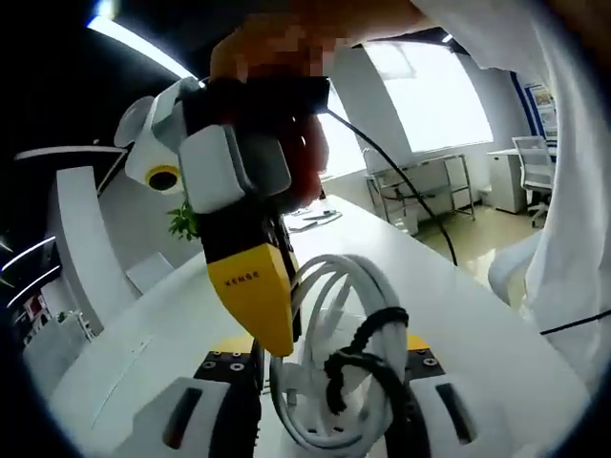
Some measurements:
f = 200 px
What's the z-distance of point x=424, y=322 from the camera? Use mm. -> I'd estimate 161 millimeters.
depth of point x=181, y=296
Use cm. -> Depth: 51.1 centimeters.
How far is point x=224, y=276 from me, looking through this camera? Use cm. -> Roughly 7.0 centimeters.
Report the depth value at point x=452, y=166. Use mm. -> About 2032 millimeters from the camera.
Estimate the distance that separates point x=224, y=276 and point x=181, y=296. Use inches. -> Close to 23.7 inches.
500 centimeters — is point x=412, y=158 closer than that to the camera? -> yep
